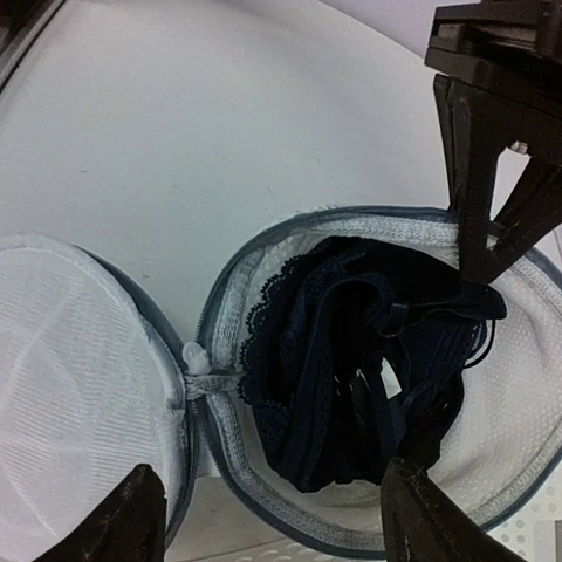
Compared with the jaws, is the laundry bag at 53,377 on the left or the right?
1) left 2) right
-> 1
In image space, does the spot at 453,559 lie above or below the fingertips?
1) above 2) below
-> 2
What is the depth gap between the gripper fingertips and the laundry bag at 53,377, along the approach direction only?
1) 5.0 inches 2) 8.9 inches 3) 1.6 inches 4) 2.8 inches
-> 3
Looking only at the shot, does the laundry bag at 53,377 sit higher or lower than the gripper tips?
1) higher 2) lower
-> 1
